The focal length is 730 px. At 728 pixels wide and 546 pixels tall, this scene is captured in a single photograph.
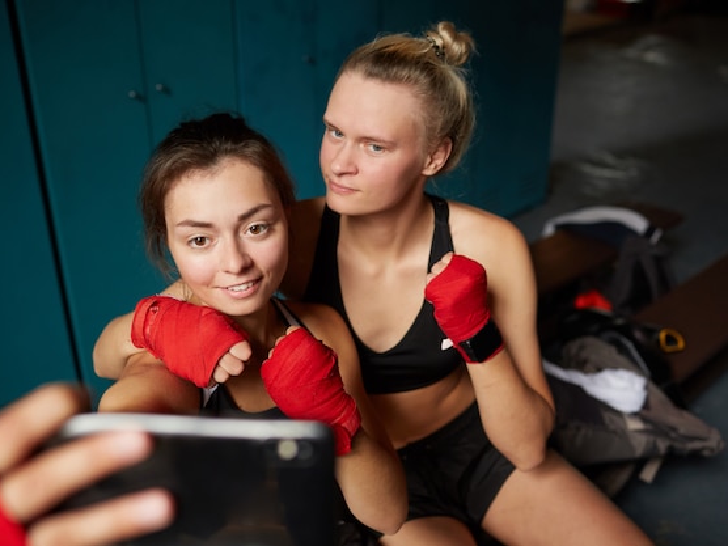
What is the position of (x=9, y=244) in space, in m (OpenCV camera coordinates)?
(-1.10, -0.09, 2.27)

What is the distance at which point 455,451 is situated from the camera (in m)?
1.77

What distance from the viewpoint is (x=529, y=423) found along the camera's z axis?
159 centimetres

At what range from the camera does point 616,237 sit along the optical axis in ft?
10.5

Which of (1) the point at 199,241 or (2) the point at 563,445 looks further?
(2) the point at 563,445

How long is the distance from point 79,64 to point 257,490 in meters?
1.96

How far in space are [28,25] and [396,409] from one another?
5.03ft

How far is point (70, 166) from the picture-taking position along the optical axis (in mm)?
2350

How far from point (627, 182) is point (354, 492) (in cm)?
425

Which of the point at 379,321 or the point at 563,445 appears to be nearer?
the point at 379,321

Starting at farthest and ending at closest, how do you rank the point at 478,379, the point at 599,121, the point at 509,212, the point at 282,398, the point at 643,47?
1. the point at 643,47
2. the point at 599,121
3. the point at 509,212
4. the point at 478,379
5. the point at 282,398

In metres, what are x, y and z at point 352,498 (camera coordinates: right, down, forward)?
(-0.02, 0.37, 1.20)

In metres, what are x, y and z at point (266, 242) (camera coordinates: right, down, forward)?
(-0.16, -0.05, 1.22)

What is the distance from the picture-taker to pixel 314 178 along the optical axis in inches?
126

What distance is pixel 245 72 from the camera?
2.77m

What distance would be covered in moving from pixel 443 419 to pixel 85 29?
63.1 inches

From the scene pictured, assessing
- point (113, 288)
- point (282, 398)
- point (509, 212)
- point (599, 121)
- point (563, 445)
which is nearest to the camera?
point (282, 398)

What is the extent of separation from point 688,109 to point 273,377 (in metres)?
6.27

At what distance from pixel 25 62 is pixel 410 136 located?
1.31m

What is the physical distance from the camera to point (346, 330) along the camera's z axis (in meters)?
1.49

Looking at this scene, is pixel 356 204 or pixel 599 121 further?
pixel 599 121

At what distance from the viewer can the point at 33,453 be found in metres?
0.61

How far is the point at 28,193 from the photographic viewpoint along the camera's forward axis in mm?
2270
